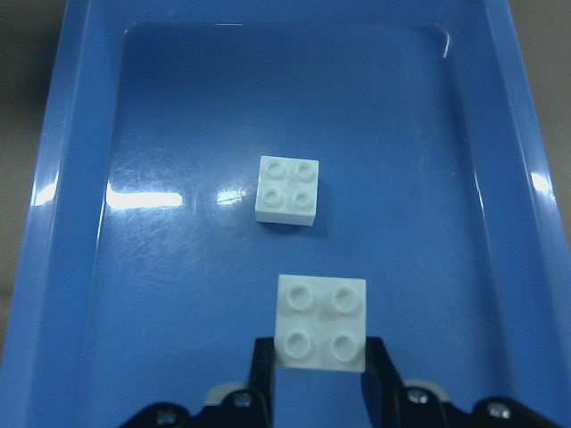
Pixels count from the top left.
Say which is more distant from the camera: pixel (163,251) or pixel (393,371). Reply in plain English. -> Pixel (163,251), by depth.
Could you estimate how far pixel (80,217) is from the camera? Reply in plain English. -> It's about 221 mm away.
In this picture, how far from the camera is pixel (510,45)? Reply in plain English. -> I'd say 241 mm.
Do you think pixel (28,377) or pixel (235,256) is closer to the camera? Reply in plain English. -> The nearer one is pixel (28,377).
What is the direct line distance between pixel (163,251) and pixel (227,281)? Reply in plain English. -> About 39 mm.
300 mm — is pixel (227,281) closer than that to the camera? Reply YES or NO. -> YES
